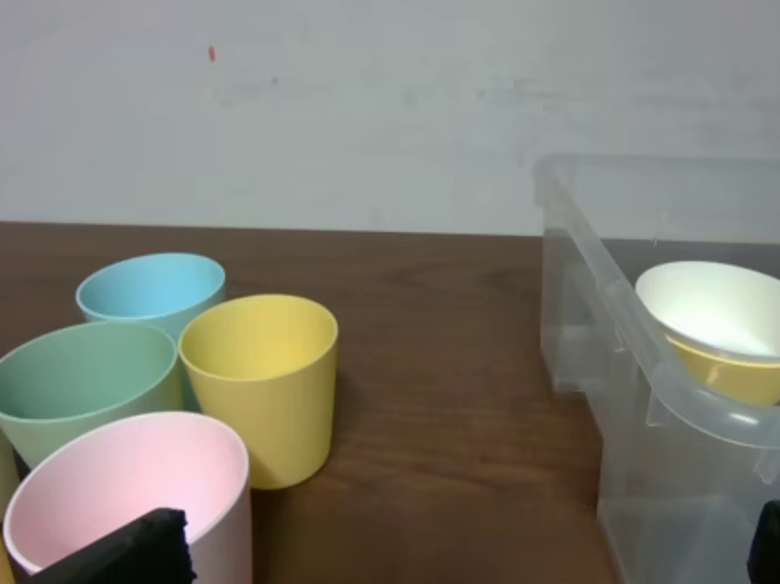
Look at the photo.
The container at (x=706, y=454) and the yellow cup at (x=260, y=343) differ in distance from the gripper's fingertips, and the farther object is the yellow cup.
From the jaws, the light blue cup at (x=155, y=289) is off to the left as seen in the photo.
toward the light blue cup at (x=155, y=289), the camera-relative depth direction for the container at (x=706, y=454): farther
Sliding the light blue cup at (x=155, y=289) over to the container at (x=706, y=454) would move it in the image in this vertical direction: down.
